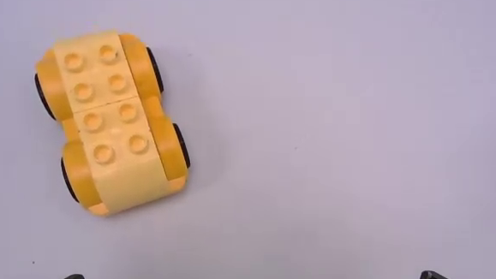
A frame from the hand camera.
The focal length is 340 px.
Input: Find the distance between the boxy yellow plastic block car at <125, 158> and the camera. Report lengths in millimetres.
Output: 158 millimetres
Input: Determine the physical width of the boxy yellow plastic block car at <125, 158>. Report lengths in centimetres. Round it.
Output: 5 centimetres
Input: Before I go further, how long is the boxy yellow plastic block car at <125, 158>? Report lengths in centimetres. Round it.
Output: 9 centimetres
